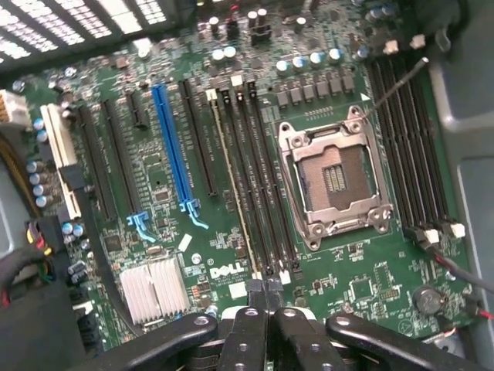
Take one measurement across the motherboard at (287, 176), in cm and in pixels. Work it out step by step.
Physical span ≈ 30.7 cm
Endpoints: (61, 222), (442, 145)
Span in the image = √((442 − 61)² + (222 − 145)²) = 389 px
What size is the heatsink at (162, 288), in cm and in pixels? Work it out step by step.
Physical span ≈ 4.6 cm
Endpoints: (126, 299), (183, 283)
Span in the image = √((183 − 126)² + (299 − 283)²) = 59 px
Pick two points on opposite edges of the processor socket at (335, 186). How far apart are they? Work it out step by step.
Physical span ≈ 8.3 cm
Endpoints: (321, 127), (347, 230)
Span in the image = √((347 − 321)² + (230 − 127)²) = 106 px
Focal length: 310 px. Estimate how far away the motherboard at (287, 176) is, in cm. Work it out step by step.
Distance = focal length × physical span / span in the image = 310 × 30.7 / 389 = 24.5 cm
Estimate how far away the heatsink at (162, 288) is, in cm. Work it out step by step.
Distance = focal length × physical span / span in the image = 310 × 4.6 / 59 = 24.2 cm
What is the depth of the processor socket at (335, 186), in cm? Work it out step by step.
Distance = focal length × physical span / span in the image = 310 × 8.3 / 106 = 24.3 cm
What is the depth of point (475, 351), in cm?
26.2
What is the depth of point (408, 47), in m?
0.219
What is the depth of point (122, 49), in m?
0.235
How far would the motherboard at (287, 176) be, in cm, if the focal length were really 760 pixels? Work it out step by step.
Distance = focal length × physical span / span in the image = 760 × 30.7 / 389 = 60.0 cm
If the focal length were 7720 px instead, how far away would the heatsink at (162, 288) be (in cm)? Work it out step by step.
Distance = focal length × physical span / span in the image = 7720 × 4.6 / 59 = 601.9 cm
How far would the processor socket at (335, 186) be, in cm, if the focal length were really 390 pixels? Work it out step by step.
Distance = focal length × physical span / span in the image = 390 × 8.3 / 106 = 30.5 cm
